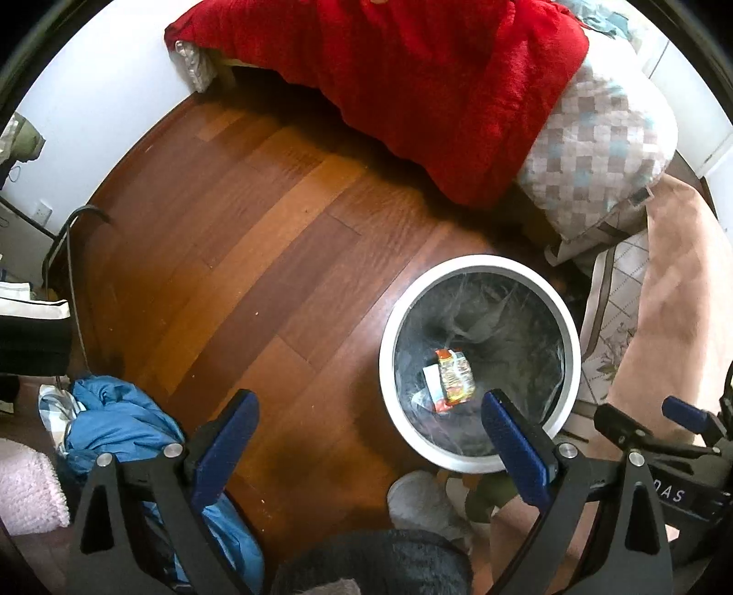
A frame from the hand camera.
**For this image, determine the depth of the red blanket at (x=412, y=82).**
approx. 38.2cm

**Depth to pixel (x=192, y=344), please.**
approx. 56.5cm

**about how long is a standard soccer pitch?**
it's usually around 100 to 110 meters long.

**From where this photo was taken, how far away is the orange snack wrapper at (x=454, y=375)?**
approx. 47.9cm

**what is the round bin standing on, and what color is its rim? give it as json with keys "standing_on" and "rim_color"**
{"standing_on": "wooden floor", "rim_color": "white"}

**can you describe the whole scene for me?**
it's a wide, fisheye-style view looking down at a room with a reddish-brown wood floor, with dark gripper fingers with blue pads at the bottom. a round white-rimmed bin with a dark liner and a colorful wrapper inside sits on the floor, near something draped with a red blanket. blue fabric lies at the lower left and a peach-colored cloth hangs on the right.

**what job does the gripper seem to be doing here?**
probably throwing away trash

